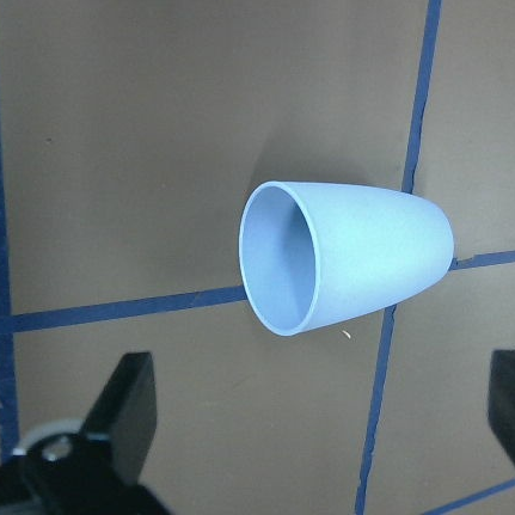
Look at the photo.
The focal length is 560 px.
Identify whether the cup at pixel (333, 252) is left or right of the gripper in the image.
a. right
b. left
a
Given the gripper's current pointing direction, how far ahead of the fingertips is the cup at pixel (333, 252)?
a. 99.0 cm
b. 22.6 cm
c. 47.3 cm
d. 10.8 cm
d
